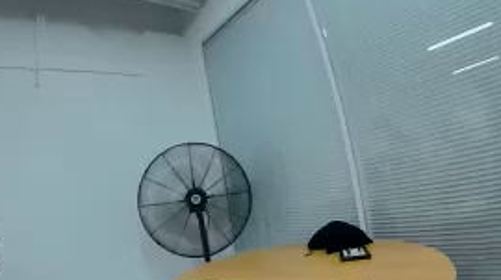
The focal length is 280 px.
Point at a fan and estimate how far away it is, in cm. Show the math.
Pixel: (193, 191)
Opposite edges: (154, 160), (234, 240)
Size in the image = sqrt((234 - 154)^2 + (240 - 160)^2) = 113 px
Real size ≈ 76.6 cm
Distance from the camera = focal length * real size / size in the image = 280 * 76.6 / 113 = 189.8 cm
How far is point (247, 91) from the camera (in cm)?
197.0
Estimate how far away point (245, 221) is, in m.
1.86
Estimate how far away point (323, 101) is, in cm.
147.1
